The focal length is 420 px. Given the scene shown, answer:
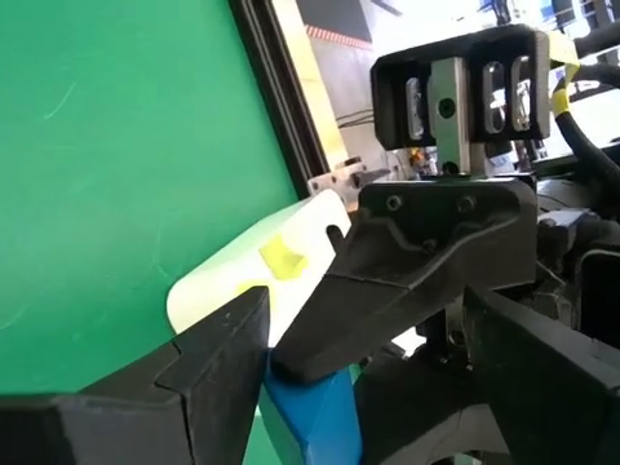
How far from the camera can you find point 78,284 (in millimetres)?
263

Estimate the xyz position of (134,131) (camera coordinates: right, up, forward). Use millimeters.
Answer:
(-131, 76, 318)

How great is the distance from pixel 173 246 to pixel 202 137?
0.348 feet

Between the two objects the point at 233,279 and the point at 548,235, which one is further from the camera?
the point at 233,279

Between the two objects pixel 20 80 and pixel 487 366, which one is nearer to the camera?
pixel 487 366

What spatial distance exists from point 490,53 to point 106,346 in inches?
10.50

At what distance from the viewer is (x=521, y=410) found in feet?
0.252

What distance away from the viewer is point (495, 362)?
85 millimetres

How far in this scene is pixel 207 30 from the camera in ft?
1.332

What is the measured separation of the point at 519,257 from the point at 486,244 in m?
0.012

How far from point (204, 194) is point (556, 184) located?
28.0 centimetres

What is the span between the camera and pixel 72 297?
0.259 metres

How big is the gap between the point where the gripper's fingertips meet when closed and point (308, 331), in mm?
16

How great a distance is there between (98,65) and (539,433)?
0.338 m

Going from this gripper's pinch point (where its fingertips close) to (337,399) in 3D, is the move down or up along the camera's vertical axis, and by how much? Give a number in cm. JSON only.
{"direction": "down", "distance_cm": 2.2}

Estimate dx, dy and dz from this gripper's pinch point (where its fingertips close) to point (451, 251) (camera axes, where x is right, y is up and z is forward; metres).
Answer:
(0.025, 0.015, 0.006)

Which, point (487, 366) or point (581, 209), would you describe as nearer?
point (487, 366)

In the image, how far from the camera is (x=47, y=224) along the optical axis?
25.6 cm

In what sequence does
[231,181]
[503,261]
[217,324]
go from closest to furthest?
[217,324], [503,261], [231,181]

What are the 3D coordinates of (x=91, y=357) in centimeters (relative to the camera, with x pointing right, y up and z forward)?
(-13.5, -7.7, 26.0)

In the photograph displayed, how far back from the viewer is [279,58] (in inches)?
18.83

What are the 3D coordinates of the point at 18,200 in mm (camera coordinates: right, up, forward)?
(-167, 18, 245)

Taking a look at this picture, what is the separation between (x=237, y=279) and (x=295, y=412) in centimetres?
21.4

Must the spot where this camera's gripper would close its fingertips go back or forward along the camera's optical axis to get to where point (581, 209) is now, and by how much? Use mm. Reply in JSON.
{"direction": "forward", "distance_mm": 31}

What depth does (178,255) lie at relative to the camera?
1.079 feet

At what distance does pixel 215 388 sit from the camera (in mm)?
70

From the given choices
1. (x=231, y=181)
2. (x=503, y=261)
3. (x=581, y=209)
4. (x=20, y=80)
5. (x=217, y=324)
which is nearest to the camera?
(x=217, y=324)
